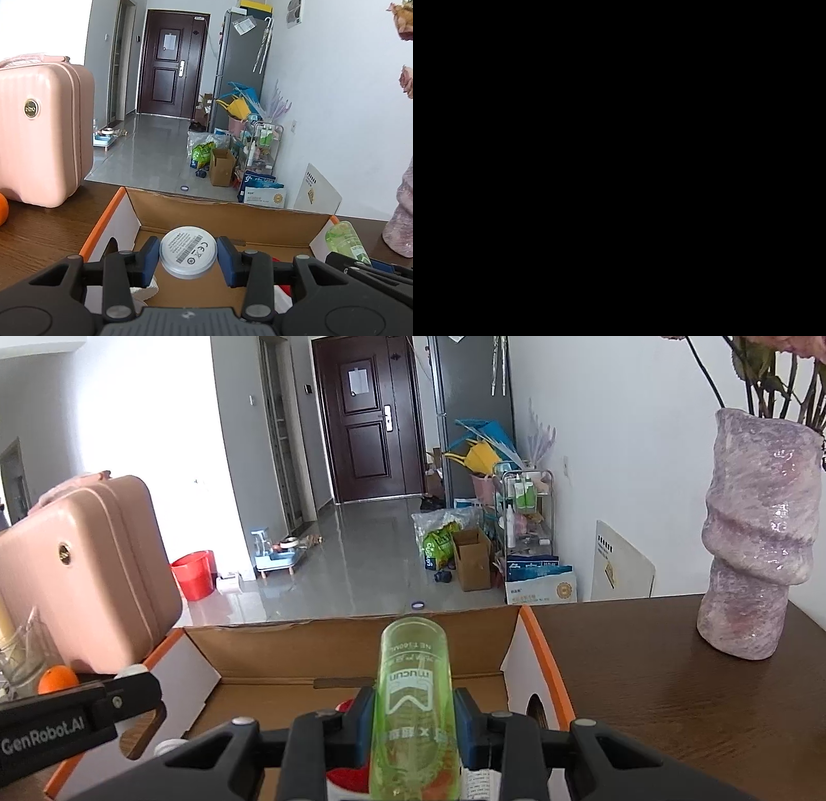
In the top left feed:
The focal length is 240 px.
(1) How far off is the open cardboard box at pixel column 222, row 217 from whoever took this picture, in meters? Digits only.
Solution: 0.342
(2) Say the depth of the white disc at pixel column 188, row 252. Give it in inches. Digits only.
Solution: 5.1
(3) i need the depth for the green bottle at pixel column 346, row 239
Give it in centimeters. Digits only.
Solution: 18.9
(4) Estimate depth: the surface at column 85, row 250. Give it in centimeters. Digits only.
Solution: 19.5
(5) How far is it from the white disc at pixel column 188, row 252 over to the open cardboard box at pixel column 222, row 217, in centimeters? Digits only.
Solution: 21.7
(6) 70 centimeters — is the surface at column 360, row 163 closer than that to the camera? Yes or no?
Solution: No.
